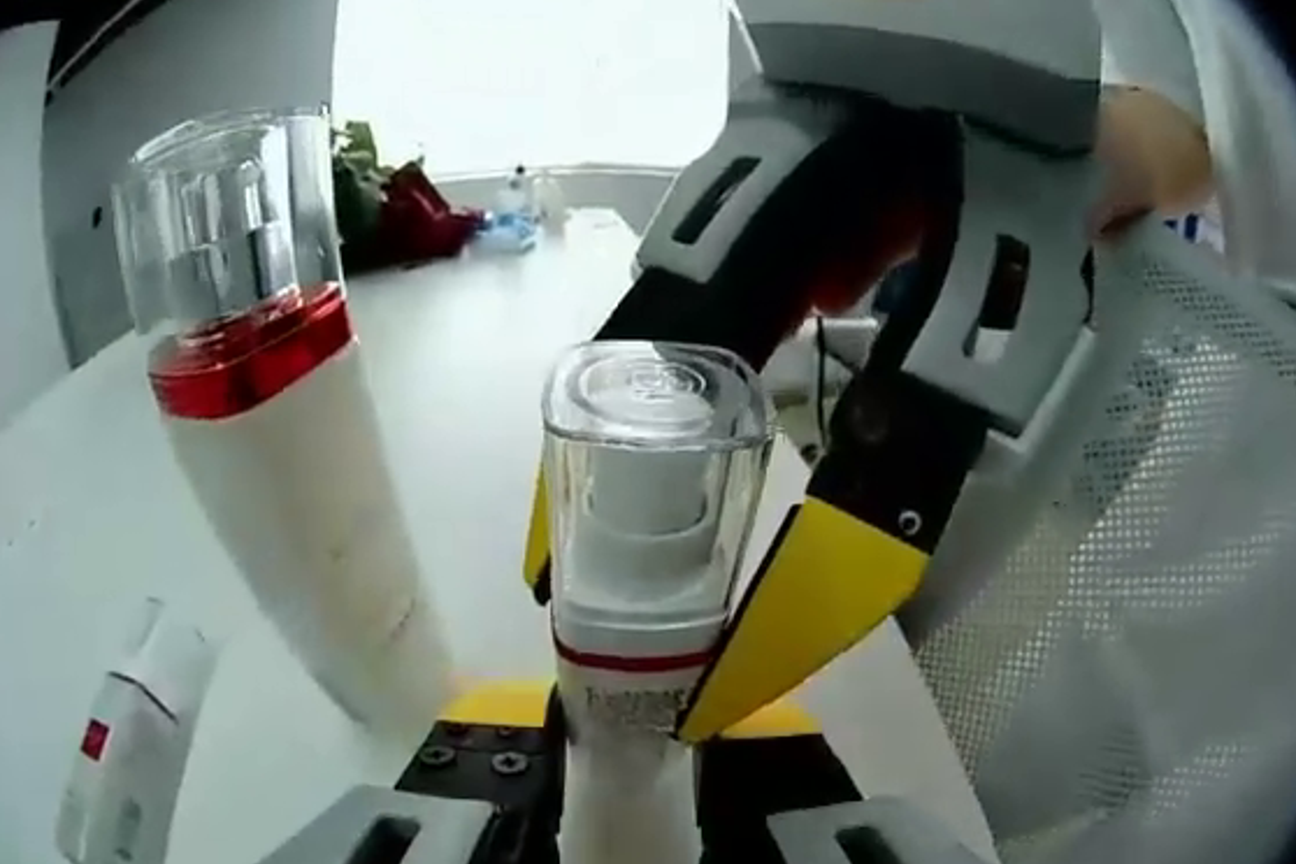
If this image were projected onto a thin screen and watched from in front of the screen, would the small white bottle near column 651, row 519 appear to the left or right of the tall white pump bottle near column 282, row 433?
right
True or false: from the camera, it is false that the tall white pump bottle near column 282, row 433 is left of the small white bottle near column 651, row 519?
false
